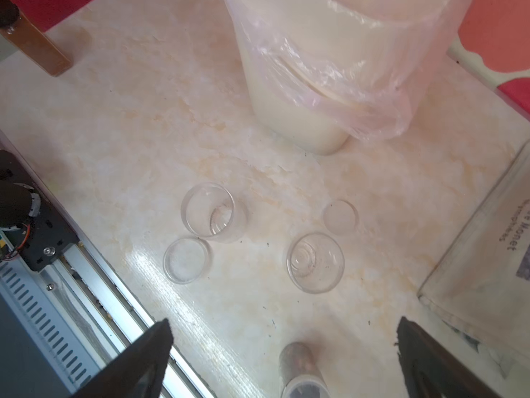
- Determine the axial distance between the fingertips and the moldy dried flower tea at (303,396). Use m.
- 0.078 m
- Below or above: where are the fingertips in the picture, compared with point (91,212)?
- below
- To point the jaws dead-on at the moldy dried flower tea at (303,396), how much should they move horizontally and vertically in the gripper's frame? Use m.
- right: 0.021 m, then down: 0.197 m
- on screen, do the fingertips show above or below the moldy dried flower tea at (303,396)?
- above
